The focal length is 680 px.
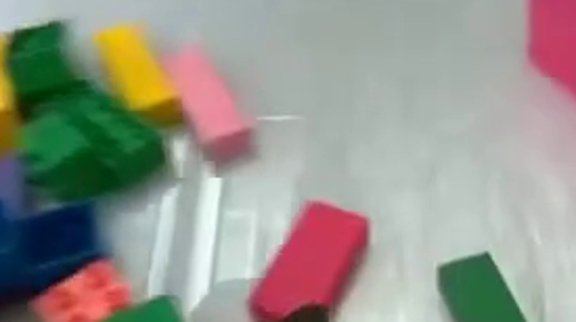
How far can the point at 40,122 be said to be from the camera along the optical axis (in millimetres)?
342

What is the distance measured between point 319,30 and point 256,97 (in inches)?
2.68

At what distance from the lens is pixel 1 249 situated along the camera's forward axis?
28.8 centimetres

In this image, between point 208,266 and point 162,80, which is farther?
point 162,80

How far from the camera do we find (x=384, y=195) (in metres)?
0.332

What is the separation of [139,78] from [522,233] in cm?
21.7

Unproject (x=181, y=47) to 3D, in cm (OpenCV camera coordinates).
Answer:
(-6.1, -6.7, 42.5)

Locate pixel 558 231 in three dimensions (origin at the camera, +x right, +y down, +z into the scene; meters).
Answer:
(0.129, 0.033, 0.308)

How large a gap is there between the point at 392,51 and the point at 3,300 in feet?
0.805

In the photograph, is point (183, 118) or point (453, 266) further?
point (183, 118)

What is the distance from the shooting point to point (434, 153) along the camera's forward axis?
34.8 centimetres

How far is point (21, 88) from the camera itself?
1.191 feet

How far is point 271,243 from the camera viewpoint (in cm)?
31.9

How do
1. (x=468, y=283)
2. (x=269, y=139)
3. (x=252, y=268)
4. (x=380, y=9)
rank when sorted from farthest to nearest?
(x=380, y=9), (x=269, y=139), (x=252, y=268), (x=468, y=283)

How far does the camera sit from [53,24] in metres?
0.395

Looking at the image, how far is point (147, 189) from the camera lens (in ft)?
1.146

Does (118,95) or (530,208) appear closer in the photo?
(530,208)

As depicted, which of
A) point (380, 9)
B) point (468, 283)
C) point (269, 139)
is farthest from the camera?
point (380, 9)

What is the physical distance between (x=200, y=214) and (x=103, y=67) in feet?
0.423

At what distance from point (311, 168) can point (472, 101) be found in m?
0.101

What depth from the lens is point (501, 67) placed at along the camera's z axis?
15.36 inches

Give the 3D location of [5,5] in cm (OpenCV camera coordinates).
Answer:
(-17.5, -9.6, 46.7)

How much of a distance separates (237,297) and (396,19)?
0.216 m
